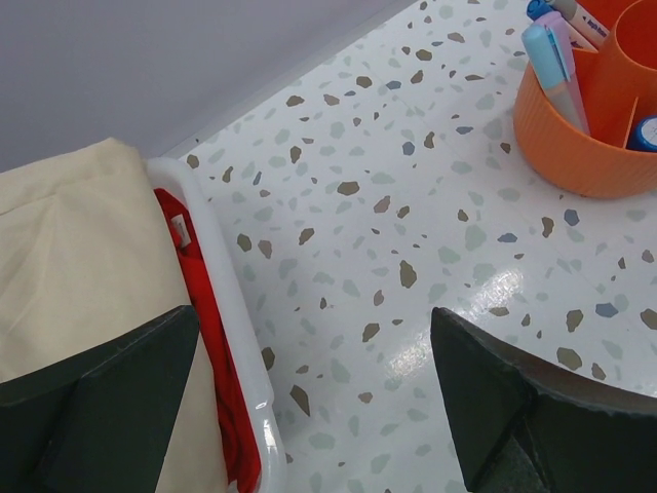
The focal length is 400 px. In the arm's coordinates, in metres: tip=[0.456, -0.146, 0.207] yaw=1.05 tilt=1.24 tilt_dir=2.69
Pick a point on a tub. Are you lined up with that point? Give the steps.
Tub: pixel (575, 154)
Going straight down, the gripper lands at: (369, 370)
Offset right in the picture ≈ 0.162 m
Offset up in the picture ≈ 0.140 m
Picture right, in the arm's axes = (cos(yaw), sin(yaw)) = (cos(1.05), sin(1.05)) = (0.498, 0.867)
Picture up, in the arm's axes = (-sin(yaw), cos(yaw)) = (-0.867, 0.498)
Move = offset right × picture right + offset up × picture up = 0.162 × (0.498, 0.867) + 0.140 × (-0.867, 0.498) = (-0.041, 0.210) m
Goal = tip + move = (0.456, -0.146) + (-0.041, 0.210) = (0.415, 0.064) m
Length of the move = √((-0.041)² + 0.210²) = 0.214 m
Lined up (within 0.02 m)? 0.214 ≥ 0.02, so no
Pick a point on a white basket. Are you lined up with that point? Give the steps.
White basket: pixel (238, 344)
Going straight down, the gripper lands at: (369, 370)
Offset right in the picture ≈ -0.068 m
Offset up in the picture ≈ 0.006 m
Picture right, in the arm's axes = (cos(yaw), sin(yaw)) = (cos(1.05), sin(1.05)) = (0.498, 0.867)
Picture up, in the arm's axes = (-sin(yaw), cos(yaw)) = (-0.867, 0.498)
Move = offset right × picture right + offset up × picture up = -0.068 × (0.498, 0.867) + 0.006 × (-0.867, 0.498) = (-0.039, -0.056) m
Goal = tip + move = (0.456, -0.146) + (-0.039, -0.056) = (0.417, -0.202) m
Length of the move = √((-0.039)² + (-0.056)²) = 0.068 m
Lined up (within 0.02 m)? 0.068 ≥ 0.02, so no
